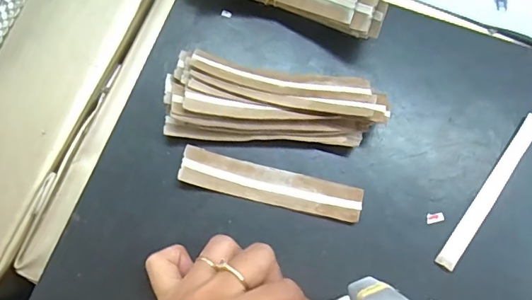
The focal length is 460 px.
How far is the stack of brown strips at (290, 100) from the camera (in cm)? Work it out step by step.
Opposite edges: (163, 87), (390, 115)
Real size: about 15.2 cm
Size in pixels = sqrt((390 - 163)^2 + (115 - 87)^2) = 229 px
Distance from the camera = focal length * real size / size in pixels = 460 * 15.2 / 229 = 30.5 cm
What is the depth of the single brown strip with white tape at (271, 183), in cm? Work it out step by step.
Opposite edges: (181, 162), (361, 209)
Real size: about 12.3 cm
Size in pixels = sqrt((361 - 181)^2 + (209 - 162)^2) = 186 px
Distance from the camera = focal length * real size / size in pixels = 460 * 12.3 / 186 = 30.4 cm
